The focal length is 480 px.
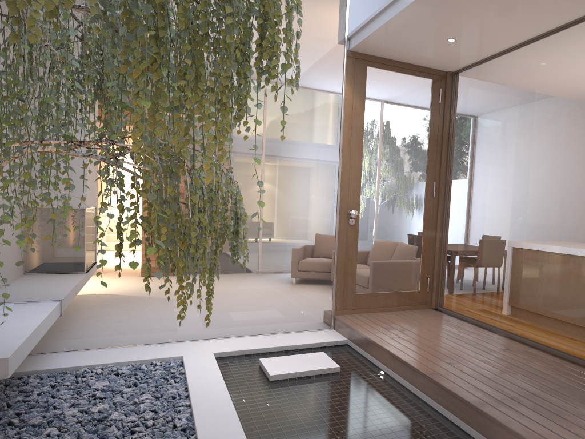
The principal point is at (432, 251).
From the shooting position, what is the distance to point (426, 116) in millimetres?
4871

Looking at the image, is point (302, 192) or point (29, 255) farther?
point (302, 192)

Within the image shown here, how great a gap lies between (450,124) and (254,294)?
99.0 inches

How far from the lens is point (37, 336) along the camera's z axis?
2.84 m

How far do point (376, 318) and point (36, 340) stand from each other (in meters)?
2.51

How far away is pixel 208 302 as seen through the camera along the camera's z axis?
7.16ft

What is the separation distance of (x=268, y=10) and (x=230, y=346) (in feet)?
10.3

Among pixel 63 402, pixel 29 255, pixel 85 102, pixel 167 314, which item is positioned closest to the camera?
pixel 85 102

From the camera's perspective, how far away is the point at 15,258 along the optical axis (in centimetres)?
338

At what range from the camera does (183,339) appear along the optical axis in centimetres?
397

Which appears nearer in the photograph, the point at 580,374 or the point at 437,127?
the point at 580,374

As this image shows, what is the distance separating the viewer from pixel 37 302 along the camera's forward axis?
3.47 meters

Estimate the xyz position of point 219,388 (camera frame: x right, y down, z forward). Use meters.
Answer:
(-1.29, 0.86, 3.02)

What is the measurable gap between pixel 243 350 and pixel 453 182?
251 cm

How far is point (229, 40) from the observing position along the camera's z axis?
1260mm

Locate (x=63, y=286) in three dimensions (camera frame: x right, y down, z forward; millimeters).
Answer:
(-2678, 255, 3534)

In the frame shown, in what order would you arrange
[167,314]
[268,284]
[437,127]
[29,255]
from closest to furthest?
[29,255]
[167,314]
[268,284]
[437,127]

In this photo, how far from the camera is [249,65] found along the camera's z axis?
1504 mm

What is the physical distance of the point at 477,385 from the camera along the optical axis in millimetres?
2881

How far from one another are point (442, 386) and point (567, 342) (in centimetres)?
116

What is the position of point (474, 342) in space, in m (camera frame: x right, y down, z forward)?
(0.39, 0.72, 3.87)

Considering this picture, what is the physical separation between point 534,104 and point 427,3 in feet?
3.80

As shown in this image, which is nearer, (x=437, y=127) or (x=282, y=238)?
(x=282, y=238)
